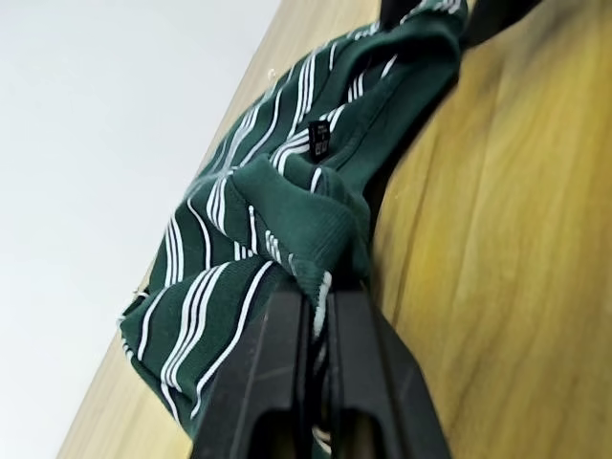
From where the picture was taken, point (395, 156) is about 14.1 cm away.
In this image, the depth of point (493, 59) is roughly 13.8 cm.
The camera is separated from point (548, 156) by 10.1 cm.
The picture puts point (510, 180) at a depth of 10.8 cm.
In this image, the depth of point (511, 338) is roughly 8.7 cm.
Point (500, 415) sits 8.1 cm from the camera.
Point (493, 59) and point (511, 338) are 13.0 cm apart.
